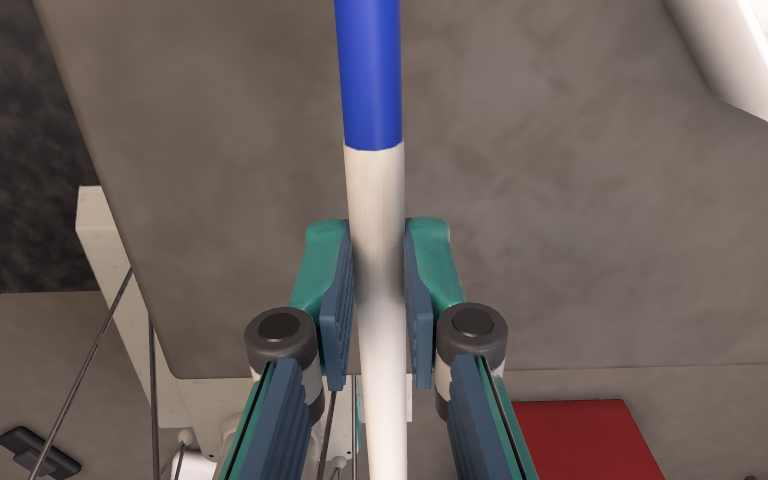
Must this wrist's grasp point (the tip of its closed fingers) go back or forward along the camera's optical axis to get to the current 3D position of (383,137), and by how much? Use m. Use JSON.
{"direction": "back", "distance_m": 0.020}

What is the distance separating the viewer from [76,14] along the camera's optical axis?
0.237 metres

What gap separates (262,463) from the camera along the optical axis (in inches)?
3.00

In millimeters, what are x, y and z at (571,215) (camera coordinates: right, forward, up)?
(116, 298, 15)

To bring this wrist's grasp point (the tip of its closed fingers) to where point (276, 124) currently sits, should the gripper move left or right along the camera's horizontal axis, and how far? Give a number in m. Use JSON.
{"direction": "left", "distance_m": 0.058}

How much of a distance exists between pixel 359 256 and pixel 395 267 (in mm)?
11

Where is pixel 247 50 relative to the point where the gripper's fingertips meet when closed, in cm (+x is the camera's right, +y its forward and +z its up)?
(-6.8, 11.0, 10.8)

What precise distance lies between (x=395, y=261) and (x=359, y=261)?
10mm

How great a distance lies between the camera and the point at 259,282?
0.324 meters

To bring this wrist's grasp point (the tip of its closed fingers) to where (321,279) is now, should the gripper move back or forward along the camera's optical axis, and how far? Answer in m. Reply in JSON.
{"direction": "back", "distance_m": 0.020}

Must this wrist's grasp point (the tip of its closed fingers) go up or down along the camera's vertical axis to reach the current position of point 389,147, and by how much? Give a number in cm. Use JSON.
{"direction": "up", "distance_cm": 3.4}

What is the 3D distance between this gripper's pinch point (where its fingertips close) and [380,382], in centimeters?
4.3

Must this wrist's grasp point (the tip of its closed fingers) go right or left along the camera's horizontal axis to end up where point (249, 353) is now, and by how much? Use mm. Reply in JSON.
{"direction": "left", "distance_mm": 26}

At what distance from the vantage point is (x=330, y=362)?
4.42 inches

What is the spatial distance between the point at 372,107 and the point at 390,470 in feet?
0.461

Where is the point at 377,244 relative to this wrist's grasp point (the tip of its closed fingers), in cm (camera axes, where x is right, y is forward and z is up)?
(0.0, -0.5, 1.0)

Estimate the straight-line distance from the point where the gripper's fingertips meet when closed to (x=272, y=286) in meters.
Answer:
0.204

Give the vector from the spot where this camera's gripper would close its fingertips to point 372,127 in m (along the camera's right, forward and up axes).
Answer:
(-0.001, -0.022, 0.038)

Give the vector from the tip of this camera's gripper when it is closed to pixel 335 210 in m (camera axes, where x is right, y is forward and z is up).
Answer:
(-0.028, 0.159, 0.030)

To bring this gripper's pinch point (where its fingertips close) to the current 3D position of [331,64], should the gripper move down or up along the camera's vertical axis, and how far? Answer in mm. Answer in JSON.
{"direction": "up", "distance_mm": 102}
